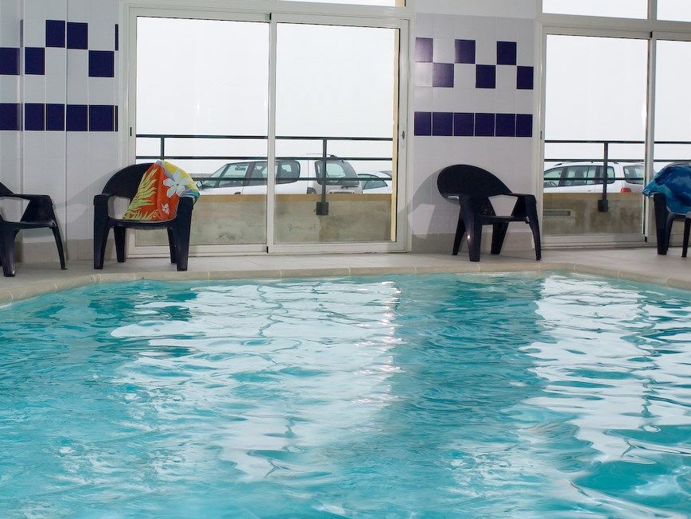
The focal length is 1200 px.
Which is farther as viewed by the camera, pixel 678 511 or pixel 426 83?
pixel 426 83

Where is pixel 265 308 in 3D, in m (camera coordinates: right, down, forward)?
(-0.46, 0.28, 6.89)

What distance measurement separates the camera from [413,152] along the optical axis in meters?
9.84

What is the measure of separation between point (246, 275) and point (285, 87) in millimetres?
2020

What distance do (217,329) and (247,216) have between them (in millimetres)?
3676

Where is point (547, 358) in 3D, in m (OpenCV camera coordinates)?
(0.90, 0.44, 5.45)

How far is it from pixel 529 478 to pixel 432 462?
1.01ft

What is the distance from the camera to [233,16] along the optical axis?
925 centimetres

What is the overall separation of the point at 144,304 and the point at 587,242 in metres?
4.99

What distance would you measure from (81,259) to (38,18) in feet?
5.83

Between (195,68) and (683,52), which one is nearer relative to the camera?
(195,68)

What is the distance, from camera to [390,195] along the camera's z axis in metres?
10.0

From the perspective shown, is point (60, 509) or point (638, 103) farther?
point (638, 103)

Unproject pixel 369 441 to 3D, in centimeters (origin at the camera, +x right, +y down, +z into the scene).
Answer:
(8, 60, 395)

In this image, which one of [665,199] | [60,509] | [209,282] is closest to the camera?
[60,509]

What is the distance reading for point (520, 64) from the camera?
401 inches

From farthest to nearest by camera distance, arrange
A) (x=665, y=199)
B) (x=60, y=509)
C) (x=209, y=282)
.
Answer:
1. (x=665, y=199)
2. (x=209, y=282)
3. (x=60, y=509)

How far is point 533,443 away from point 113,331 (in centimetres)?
271

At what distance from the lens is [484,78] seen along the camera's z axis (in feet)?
33.0

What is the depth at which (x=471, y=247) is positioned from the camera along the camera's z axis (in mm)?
9235

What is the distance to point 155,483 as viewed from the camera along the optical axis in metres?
3.41

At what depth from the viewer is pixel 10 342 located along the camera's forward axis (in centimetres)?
558

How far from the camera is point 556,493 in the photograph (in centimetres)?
341
